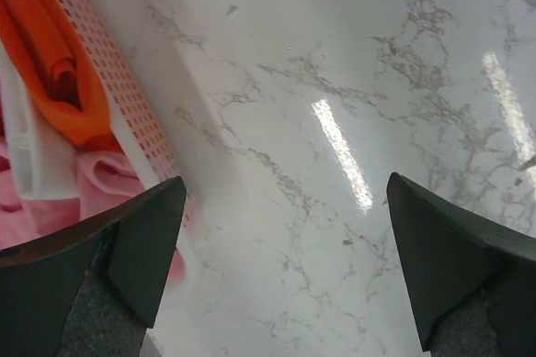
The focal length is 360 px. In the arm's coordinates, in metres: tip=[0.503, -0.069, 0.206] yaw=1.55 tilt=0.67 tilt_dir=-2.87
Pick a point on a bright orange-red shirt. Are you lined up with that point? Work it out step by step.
Bright orange-red shirt: pixel (44, 45)
Spot straight below the gripper: (333, 110)
Gap right in the picture: about -0.145 m
Gap up in the picture: about 0.057 m
Picture right, in the arm's axes = (cos(yaw), sin(yaw)) = (cos(1.55), sin(1.55)) = (0.021, 1.000)
Picture up, in the arm's axes = (-sin(yaw), cos(yaw)) = (-1.000, 0.021)
Move = gap right * picture right + gap up * picture up = -0.145 * (0.021, 1.000) + 0.057 * (-1.000, 0.021) = (-0.060, -0.144) m
Goal = tip + move = (0.503, -0.069) + (-0.060, -0.144) = (0.443, -0.213) m
Length of the move = sqrt((-0.060)^2 + (-0.144)^2) = 0.156 m
Lined up (within 0.02 m)? 0.156 >= 0.02, so no
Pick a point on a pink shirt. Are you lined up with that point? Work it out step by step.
Pink shirt: pixel (44, 210)
Spot straight below the gripper: (333, 110)
Gap right in the picture: about -0.190 m
Gap up in the picture: about -0.057 m
Picture right, in the arm's axes = (cos(yaw), sin(yaw)) = (cos(1.55), sin(1.55)) = (0.021, 1.000)
Picture up, in the arm's axes = (-sin(yaw), cos(yaw)) = (-1.000, 0.021)
Move = gap right * picture right + gap up * picture up = -0.190 * (0.021, 1.000) + (-0.057) * (-1.000, 0.021) = (0.053, -0.191) m
Goal = tip + move = (0.503, -0.069) + (0.053, -0.191) = (0.556, -0.260) m
Length of the move = sqrt(0.053^2 + (-0.191)^2) = 0.198 m
Lined up (within 0.02 m)? 0.198 >= 0.02, so no
